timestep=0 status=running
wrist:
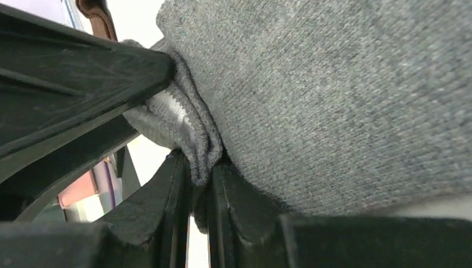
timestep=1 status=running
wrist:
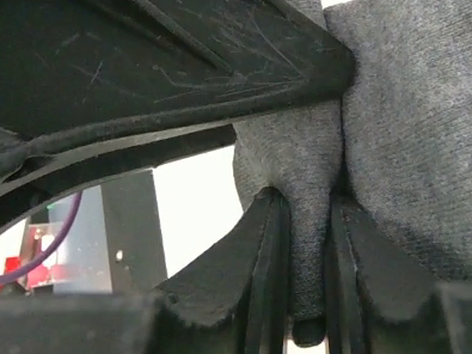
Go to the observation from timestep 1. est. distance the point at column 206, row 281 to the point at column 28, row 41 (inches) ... 2
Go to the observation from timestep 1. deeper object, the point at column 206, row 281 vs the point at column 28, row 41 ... point at column 28, row 41
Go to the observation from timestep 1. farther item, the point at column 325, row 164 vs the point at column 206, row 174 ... point at column 206, row 174
